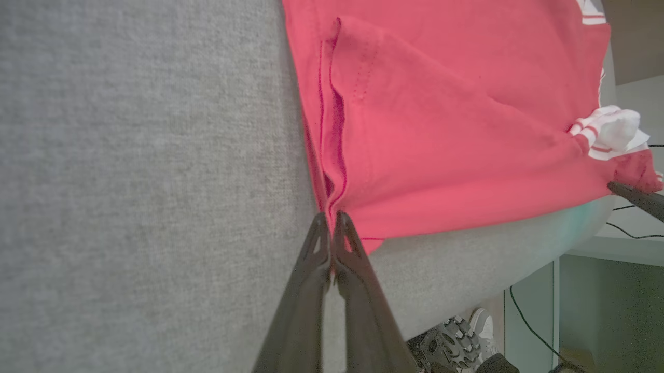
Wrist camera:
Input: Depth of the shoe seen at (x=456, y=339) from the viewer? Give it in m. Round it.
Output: 0.46 meters
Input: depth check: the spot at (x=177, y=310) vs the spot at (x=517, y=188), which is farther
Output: The spot at (x=517, y=188)
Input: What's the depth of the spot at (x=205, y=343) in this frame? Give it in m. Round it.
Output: 0.10 meters
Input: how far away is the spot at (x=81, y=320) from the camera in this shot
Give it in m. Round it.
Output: 0.08 meters
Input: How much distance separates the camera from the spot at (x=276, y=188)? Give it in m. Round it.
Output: 0.11 meters
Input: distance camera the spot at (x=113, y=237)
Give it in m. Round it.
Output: 0.08 meters
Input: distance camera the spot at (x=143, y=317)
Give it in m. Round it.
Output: 0.09 meters
